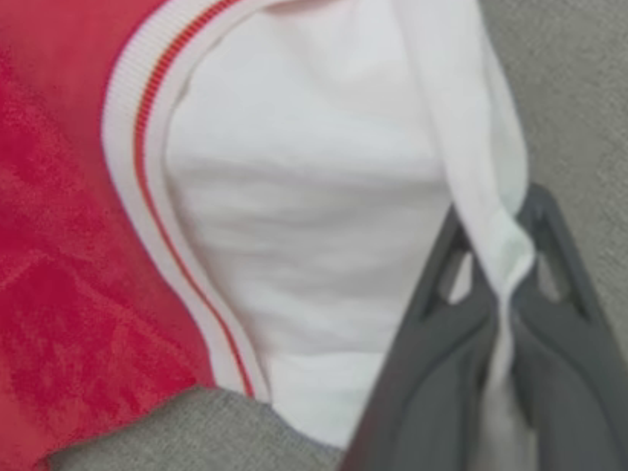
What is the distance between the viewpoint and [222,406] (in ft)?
0.72

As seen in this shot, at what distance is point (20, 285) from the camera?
223 millimetres

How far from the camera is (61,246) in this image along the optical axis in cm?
21.7

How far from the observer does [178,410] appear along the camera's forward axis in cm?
22.0

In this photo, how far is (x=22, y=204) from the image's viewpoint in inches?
8.51

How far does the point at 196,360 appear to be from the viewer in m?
0.21

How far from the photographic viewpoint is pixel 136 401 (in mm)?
219

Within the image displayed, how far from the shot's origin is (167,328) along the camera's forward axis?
8.22 inches
